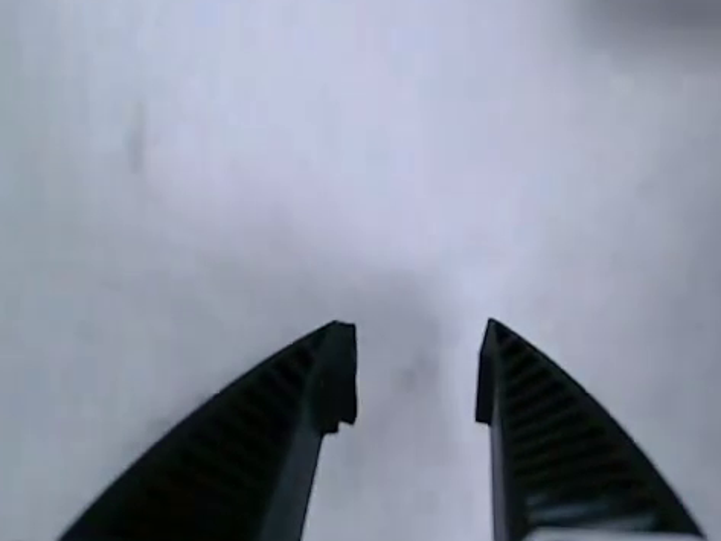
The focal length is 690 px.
Q1. which is nearer, the point at [676, 276] or the point at [531, 401]
A1. the point at [531, 401]

Q2. Does the point at [421, 339] fall at a range of less than 3 inches from the camera? True or false?
A2. false

Q3. Estimate how far from the lens the point at [685, 229] is.
A3. about 5.7 inches

